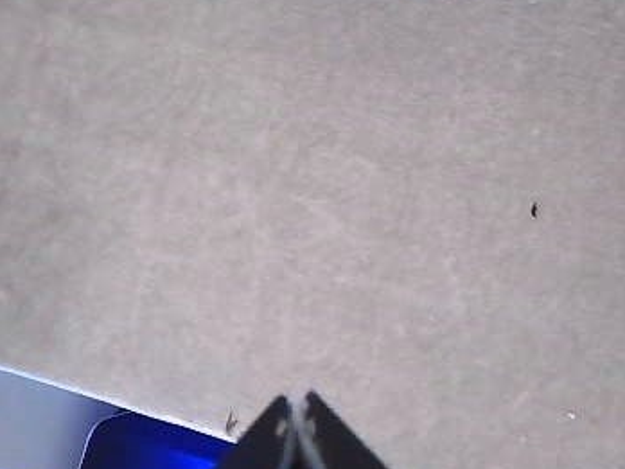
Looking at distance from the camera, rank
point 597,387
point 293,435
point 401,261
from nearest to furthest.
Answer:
point 293,435 < point 597,387 < point 401,261

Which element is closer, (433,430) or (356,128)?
(433,430)

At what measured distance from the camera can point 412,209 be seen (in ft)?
1.176

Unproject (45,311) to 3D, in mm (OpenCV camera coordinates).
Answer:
(-130, 38, 391)

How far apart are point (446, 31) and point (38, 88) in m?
0.204

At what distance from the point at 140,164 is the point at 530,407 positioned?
0.691 feet

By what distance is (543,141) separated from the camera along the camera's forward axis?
349 millimetres

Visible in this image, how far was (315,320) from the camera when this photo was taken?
0.361 metres

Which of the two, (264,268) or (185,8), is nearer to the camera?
(264,268)

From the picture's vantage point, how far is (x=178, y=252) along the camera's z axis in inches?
14.99

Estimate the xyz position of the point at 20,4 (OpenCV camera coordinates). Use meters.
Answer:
(-0.150, -0.118, 0.420)

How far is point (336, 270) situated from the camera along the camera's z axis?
36.2 cm

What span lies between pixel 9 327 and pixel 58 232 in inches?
2.06

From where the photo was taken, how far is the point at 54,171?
40.1 centimetres

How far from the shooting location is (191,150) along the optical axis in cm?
38.7

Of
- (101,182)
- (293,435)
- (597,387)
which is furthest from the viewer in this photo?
(101,182)

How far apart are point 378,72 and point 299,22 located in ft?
0.152

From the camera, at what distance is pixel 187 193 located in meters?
0.384

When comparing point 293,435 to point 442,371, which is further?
point 442,371

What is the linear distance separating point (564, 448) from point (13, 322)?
26.1cm

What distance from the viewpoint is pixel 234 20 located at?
0.392 m

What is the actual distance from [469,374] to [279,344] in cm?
8.5

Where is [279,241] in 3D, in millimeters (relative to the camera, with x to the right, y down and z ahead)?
(-15, 3, 370)
